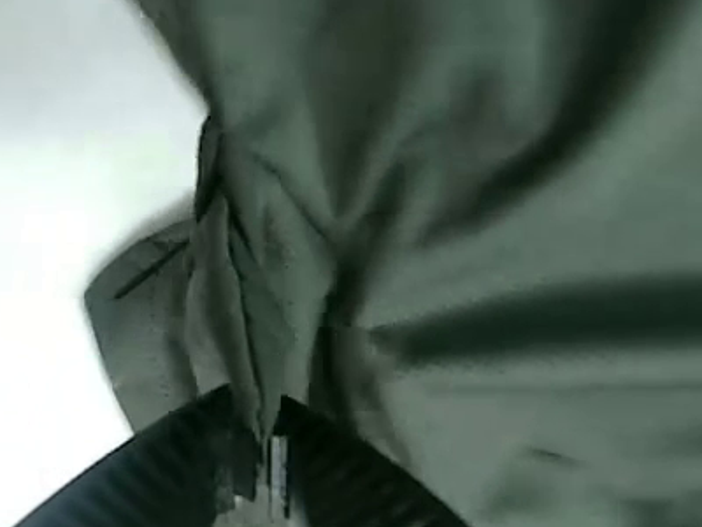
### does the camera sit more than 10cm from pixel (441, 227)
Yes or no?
Yes

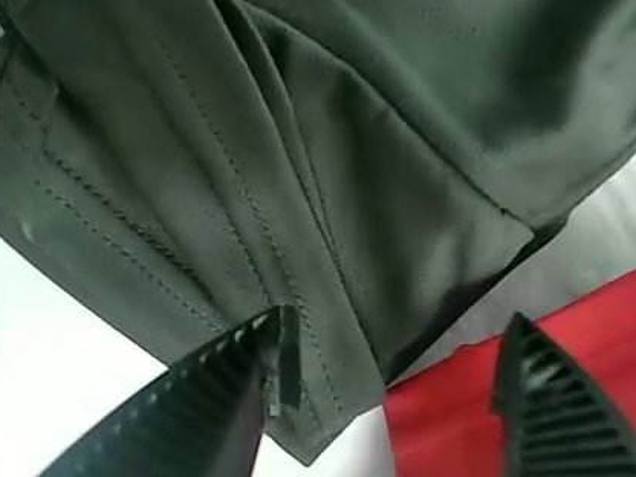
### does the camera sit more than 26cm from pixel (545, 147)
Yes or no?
No

